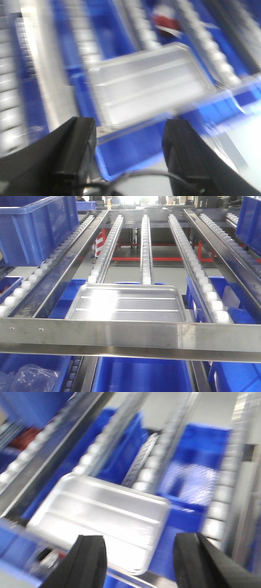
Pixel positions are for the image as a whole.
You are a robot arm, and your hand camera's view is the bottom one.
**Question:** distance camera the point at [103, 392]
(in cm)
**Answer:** I'd estimate 63.8 centimetres.

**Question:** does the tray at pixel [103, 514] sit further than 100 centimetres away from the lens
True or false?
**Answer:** false

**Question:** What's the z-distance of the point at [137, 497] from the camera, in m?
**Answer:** The camera is 0.408 metres from the point at [137, 497].

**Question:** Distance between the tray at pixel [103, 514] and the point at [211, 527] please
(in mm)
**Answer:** Around 179 millimetres.

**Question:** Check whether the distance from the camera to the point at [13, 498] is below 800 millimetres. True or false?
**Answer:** true

